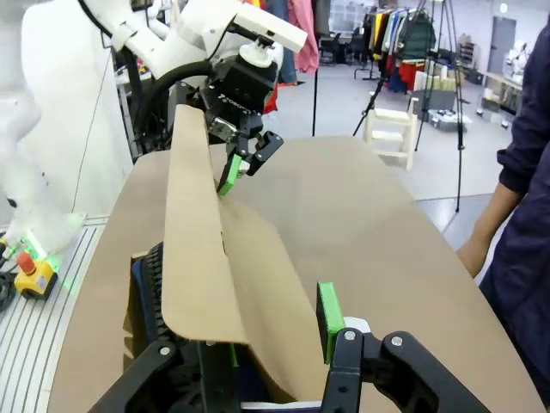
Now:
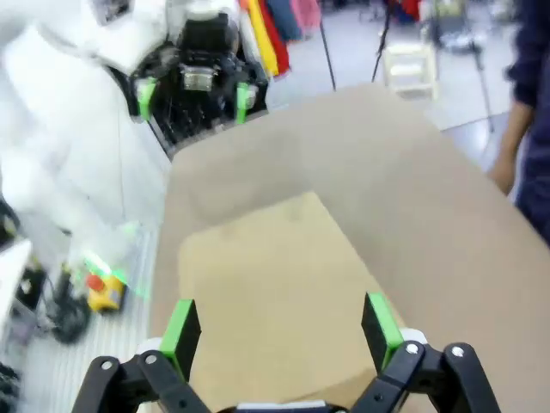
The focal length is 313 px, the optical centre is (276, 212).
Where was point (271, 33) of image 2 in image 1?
hidden
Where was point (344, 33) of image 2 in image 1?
[335, 87]
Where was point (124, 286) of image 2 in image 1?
[54, 275]
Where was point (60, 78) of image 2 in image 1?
[55, 48]
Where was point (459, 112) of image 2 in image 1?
[428, 186]
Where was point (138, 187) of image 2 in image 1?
[97, 181]
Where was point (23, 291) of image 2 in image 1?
out of view
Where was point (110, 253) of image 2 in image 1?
[49, 237]
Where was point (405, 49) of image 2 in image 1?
[391, 114]
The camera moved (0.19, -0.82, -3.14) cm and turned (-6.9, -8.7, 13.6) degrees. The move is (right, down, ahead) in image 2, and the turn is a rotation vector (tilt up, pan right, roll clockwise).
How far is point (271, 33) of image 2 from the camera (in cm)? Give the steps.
Same point in image 1: hidden, so can't triangulate
Estimated depth ≈ 149.3 cm
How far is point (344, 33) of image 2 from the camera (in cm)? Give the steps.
Same point in image 1: (335, 87)
Lens distortion: too large to triangulate
Estimated depth ≈ 386.2 cm
